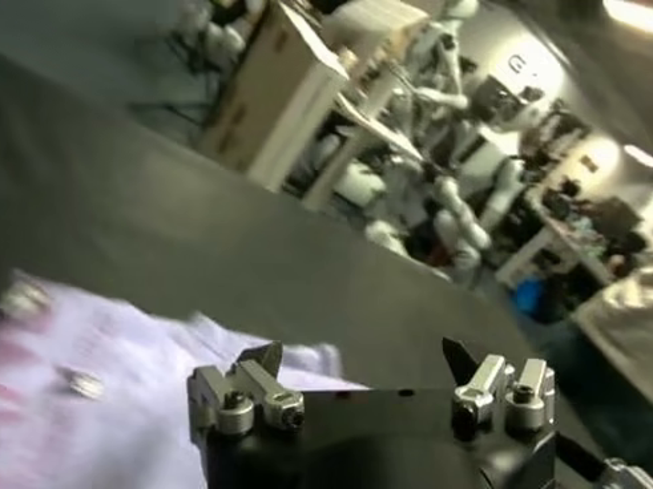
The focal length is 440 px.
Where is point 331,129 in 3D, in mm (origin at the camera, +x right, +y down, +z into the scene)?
(46, -889, 3384)

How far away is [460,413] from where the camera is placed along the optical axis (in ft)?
0.50

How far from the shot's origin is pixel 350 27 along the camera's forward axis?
2531 millimetres

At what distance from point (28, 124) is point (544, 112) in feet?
6.81

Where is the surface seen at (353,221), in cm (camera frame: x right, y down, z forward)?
(18.3, -15.7, 294.3)

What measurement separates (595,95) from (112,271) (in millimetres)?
7266

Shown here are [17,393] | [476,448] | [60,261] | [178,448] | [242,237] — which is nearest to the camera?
[476,448]

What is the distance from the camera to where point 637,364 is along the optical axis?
38.35 inches

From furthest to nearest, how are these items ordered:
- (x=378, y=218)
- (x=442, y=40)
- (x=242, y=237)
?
1. (x=378, y=218)
2. (x=442, y=40)
3. (x=242, y=237)

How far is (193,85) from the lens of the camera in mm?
2978

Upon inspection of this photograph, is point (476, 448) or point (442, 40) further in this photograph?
point (442, 40)

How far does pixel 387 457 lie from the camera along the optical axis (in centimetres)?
13.0

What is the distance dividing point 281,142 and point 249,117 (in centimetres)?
28.3

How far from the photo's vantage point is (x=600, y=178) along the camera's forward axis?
5.70 m

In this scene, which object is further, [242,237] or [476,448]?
[242,237]

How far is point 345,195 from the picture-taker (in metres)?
3.02

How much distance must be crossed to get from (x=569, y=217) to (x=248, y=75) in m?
3.70

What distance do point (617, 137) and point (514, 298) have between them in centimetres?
358.9

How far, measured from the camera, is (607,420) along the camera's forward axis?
1.00 meters

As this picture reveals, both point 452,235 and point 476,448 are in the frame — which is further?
point 452,235

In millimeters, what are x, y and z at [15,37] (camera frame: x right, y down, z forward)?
(-1455, -968, 2104)

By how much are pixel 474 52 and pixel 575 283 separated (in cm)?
477.8

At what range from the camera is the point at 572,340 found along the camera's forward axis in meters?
1.08
